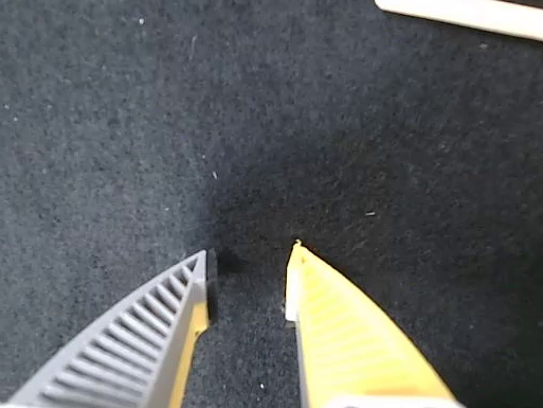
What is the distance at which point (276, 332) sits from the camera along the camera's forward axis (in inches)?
5.09

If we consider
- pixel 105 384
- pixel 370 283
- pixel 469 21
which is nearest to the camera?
pixel 105 384

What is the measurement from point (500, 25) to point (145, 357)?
0.320 ft

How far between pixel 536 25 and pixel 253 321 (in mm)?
94

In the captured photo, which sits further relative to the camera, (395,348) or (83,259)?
(83,259)

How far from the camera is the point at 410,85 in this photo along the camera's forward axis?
110mm

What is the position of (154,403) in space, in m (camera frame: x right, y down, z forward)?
(-0.019, 0.033, 0.080)

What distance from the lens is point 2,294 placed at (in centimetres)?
13.2

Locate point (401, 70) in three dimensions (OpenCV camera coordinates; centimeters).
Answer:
(2.9, -3.0, 10.9)

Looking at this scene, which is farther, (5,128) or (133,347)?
(5,128)

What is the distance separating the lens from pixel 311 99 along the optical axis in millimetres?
111

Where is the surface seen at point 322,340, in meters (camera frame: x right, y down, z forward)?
(0.010, 0.026, 0.095)

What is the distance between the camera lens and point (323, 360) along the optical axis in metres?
0.090

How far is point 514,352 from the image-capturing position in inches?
5.04

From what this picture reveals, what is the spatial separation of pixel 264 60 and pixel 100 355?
0.232 ft

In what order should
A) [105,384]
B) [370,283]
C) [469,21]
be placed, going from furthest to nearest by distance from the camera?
[370,283]
[469,21]
[105,384]

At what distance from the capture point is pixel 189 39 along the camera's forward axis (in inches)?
4.27

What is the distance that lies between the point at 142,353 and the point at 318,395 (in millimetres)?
32

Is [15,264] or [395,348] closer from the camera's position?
[395,348]

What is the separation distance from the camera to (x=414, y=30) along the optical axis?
0.349 feet

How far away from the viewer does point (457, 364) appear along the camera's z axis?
130 mm

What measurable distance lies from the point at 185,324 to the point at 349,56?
69 mm

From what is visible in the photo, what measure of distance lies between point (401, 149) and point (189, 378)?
83 mm
